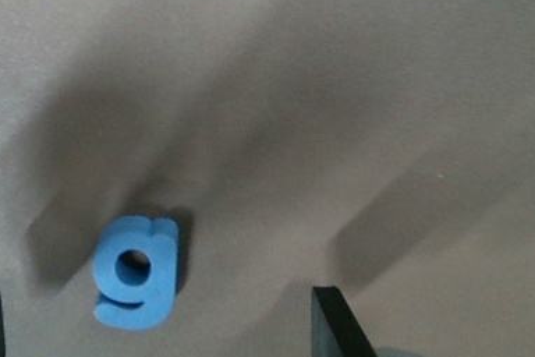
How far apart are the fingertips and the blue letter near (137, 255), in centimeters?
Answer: 1.6 centimeters.
